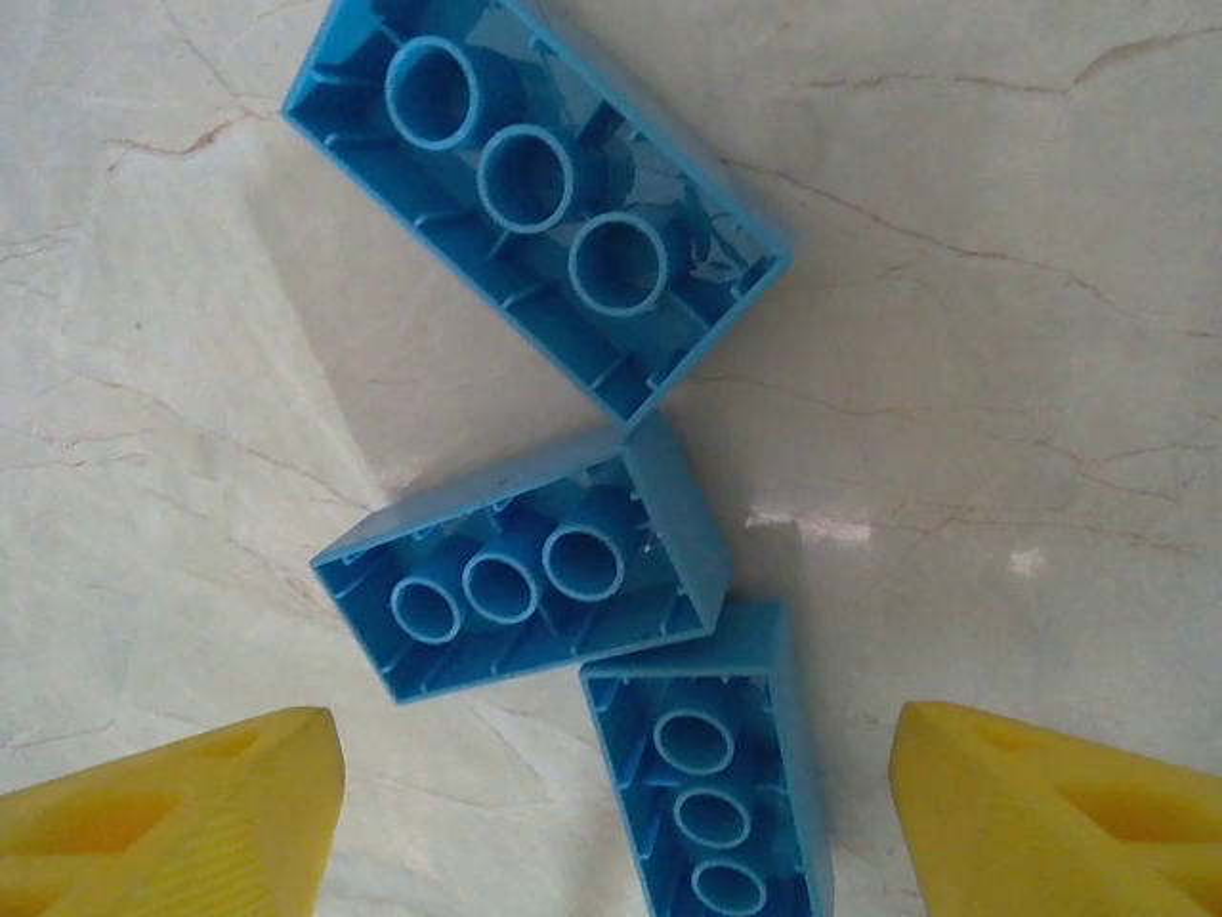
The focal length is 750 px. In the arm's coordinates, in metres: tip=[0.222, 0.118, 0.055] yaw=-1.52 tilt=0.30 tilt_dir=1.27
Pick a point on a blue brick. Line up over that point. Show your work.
Blue brick: pixel (579, 553)
Where the gripper would land: (655, 639)
Offset right in the picture ≈ -0.014 m
Offset up in the picture ≈ 0.010 m
Picture right, in the arm's axes = (cos(yaw), sin(yaw)) = (cos(-1.52), sin(-1.52)) = (0.051, -0.999)
Picture up, in the arm's axes = (-sin(yaw), cos(yaw)) = (0.999, 0.051)
Move = offset right · picture right + offset up · picture up = -0.014 · (0.051, -0.999) + 0.010 · (0.999, 0.051) = (0.009, 0.014) m
New position = tip + move = (0.222, 0.118) + (0.009, 0.014) = (0.231, 0.132) m
Length of the move = √(0.009² + 0.014²) = 0.017 m
Already lined up (within 0.02 m)? 0.017 < 0.02, so yes
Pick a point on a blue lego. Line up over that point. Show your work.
Blue lego: pixel (545, 172)
Where the gripper would land: (655, 639)
Offset right in the picture ≈ -0.021 m
Offset up in the picture ≈ 0.066 m
Picture right, in the arm's axes = (cos(yaw), sin(yaw)) = (cos(-1.52), sin(-1.52)) = (0.051, -0.999)
Picture up, in the arm's axes = (-sin(yaw), cos(yaw)) = (0.999, 0.051)
Move = offset right · picture right + offset up · picture up = -0.021 · (0.051, -0.999) + 0.066 · (0.999, 0.051) = (0.065, 0.024) m
New position = tip + move = (0.222, 0.118) + (0.065, 0.024) = (0.287, 0.142) m
Length of the move = √(0.065² + 0.024²) = 0.069 m
Already lined up (within 0.02 m)? 0.069 ≥ 0.02, so no
